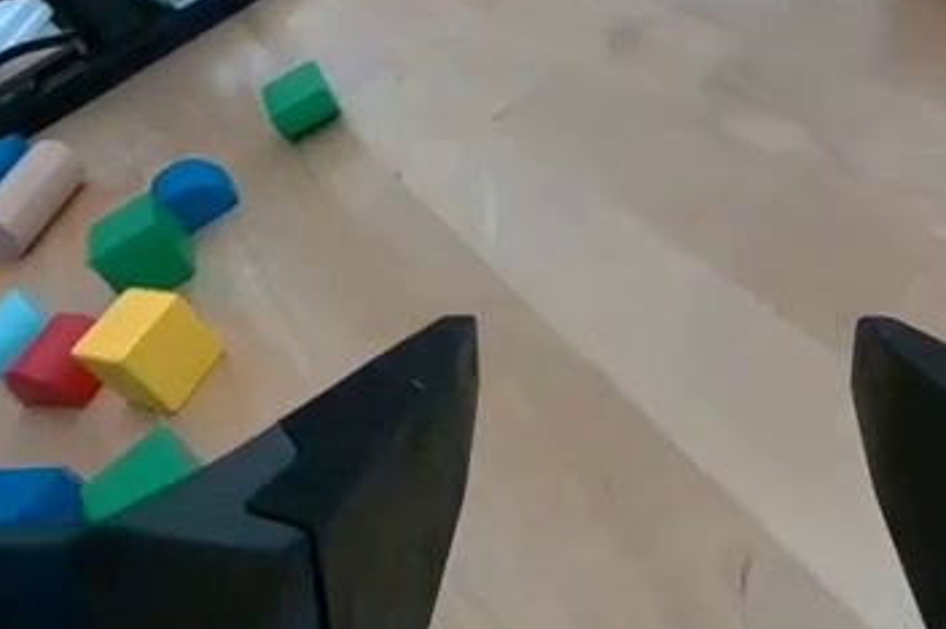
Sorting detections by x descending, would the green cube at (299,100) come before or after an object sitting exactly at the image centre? After.
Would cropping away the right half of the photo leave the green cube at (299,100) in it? Yes.
